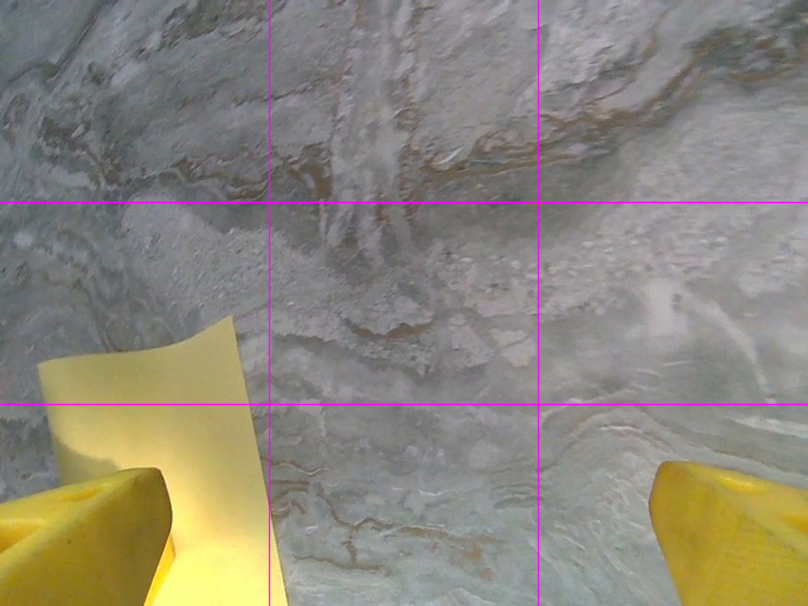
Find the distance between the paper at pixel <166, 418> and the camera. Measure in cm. 25.7 centimeters
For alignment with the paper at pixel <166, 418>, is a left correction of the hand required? Yes
